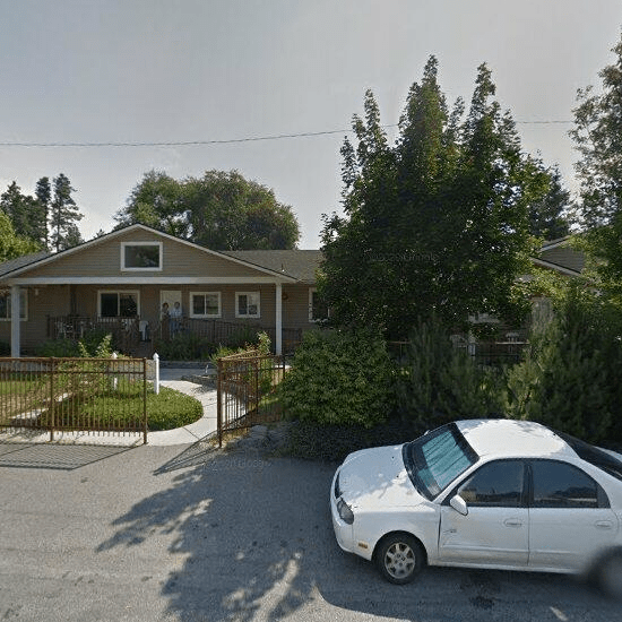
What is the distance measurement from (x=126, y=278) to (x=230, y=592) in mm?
14126

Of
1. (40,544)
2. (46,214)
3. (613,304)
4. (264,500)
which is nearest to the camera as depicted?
(40,544)

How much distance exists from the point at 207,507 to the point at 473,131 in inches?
282

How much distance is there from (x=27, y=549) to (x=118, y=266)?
43.2 ft

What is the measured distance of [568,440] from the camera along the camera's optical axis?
166 inches

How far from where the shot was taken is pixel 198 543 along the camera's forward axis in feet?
13.9

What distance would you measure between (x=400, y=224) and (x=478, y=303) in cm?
187

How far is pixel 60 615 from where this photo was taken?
3.21m

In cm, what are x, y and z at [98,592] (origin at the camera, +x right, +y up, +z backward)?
(-183, -242, -348)

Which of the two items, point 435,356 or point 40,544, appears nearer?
point 40,544

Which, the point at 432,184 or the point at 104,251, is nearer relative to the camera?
the point at 432,184

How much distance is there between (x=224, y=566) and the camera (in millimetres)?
3881

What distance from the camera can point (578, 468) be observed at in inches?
142

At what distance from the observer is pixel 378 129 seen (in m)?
7.19

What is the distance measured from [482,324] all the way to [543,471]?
4.07 meters

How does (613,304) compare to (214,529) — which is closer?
(214,529)

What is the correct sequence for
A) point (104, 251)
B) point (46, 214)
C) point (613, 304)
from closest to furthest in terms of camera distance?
point (613, 304)
point (104, 251)
point (46, 214)

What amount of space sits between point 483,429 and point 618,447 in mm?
3311

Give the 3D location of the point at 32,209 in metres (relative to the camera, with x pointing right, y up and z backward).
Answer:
(-46.91, 17.14, -66.73)

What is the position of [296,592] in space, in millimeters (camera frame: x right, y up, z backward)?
(-122, -2478, -3539)

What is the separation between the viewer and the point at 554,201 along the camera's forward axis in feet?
144

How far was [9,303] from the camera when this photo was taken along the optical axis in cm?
1852

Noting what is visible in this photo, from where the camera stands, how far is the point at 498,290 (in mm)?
6541
